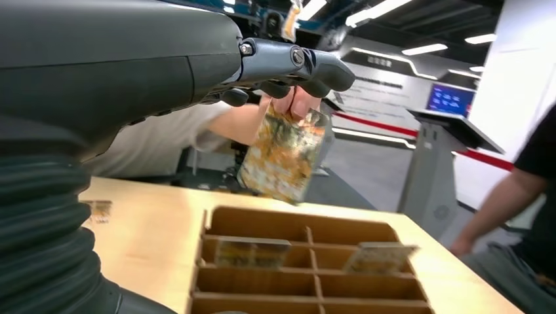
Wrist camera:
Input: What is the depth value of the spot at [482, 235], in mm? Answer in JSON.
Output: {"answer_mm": 826}
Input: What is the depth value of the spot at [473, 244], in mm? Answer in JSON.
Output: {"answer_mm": 844}
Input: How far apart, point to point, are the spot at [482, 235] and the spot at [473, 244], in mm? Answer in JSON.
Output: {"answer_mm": 40}
